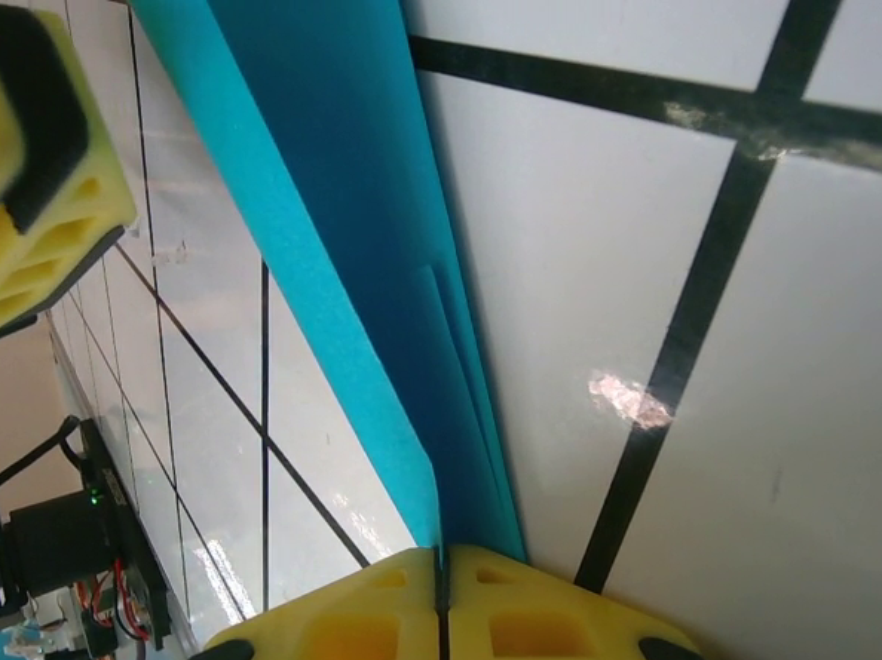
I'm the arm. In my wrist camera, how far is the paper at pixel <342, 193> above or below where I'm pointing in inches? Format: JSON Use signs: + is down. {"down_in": -2.2}
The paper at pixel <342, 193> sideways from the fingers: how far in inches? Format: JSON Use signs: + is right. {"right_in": -0.6}
